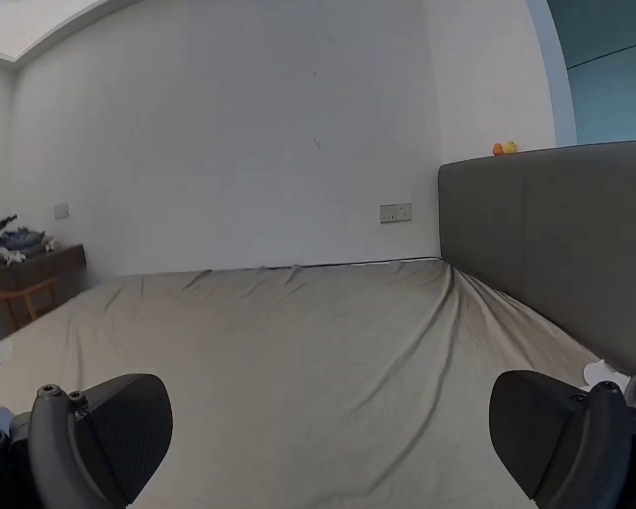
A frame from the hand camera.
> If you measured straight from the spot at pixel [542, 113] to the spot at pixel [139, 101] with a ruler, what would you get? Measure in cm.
194 cm
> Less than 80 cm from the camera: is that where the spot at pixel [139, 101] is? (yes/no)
No
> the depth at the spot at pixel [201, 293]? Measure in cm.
119 cm
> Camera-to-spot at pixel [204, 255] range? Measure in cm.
152 cm
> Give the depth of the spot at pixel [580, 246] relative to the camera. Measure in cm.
50 cm
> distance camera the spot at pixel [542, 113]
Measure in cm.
61 cm
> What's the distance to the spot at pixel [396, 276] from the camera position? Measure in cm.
123 cm
